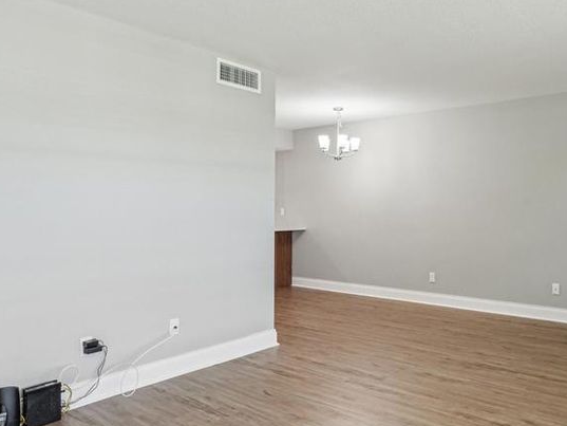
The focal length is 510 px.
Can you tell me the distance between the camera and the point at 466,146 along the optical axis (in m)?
6.00

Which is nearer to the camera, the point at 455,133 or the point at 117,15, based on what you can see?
the point at 117,15

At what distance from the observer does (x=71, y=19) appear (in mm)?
3335

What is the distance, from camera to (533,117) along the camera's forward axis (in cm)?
542

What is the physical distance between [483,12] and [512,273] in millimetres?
3471

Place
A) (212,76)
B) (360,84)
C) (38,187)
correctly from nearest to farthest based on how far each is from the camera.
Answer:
1. (38,187)
2. (212,76)
3. (360,84)

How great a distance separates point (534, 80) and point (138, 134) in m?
3.66

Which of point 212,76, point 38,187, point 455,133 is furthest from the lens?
point 455,133

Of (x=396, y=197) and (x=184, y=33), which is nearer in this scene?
(x=184, y=33)

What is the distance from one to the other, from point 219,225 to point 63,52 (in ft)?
5.38

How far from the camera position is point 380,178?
6.85 meters

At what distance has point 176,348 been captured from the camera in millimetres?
3928

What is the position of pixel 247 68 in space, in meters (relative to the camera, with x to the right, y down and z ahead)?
(-0.29, -1.23, 4.40)

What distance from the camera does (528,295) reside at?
5.49 metres

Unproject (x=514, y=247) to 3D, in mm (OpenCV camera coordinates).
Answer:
(2636, 396, 5589)

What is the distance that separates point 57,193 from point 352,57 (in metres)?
2.40

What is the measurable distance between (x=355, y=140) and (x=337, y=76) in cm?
147

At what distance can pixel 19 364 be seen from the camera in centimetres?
317

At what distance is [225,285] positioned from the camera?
4.26 m

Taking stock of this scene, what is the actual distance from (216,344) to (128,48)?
2.30m

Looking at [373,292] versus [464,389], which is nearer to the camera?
[464,389]

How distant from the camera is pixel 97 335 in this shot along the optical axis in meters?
3.51

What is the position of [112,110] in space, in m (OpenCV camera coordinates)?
(-1.12, -0.68, 3.55)
